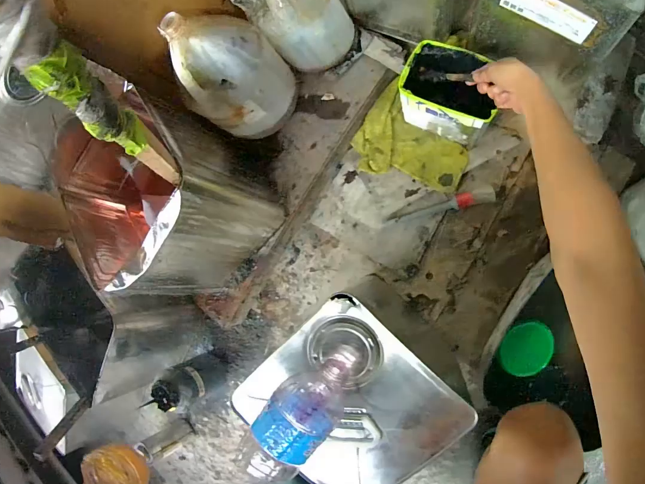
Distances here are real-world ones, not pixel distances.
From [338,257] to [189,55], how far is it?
1.504 feet

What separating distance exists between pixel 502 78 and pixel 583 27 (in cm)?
15.9

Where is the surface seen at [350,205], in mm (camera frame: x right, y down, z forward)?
(55, -71, 714)

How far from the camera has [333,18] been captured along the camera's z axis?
1.847 ft

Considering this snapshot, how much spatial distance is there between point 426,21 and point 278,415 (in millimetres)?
655

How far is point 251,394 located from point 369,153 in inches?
18.71

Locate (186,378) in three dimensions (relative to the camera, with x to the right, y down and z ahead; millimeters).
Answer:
(-268, 259, 633)

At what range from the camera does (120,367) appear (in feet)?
1.933

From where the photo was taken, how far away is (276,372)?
0.441 metres

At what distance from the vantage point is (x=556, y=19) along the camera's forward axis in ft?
1.195

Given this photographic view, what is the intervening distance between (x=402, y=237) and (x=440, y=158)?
0.169 meters

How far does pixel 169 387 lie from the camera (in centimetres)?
60.1

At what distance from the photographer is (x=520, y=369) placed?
0.501 metres

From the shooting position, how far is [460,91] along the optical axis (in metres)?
0.617

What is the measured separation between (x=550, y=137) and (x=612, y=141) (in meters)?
0.452

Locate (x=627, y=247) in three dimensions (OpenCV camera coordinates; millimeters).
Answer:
(229, 9, 207)

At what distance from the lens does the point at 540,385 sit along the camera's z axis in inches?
19.55

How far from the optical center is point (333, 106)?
2.202 ft
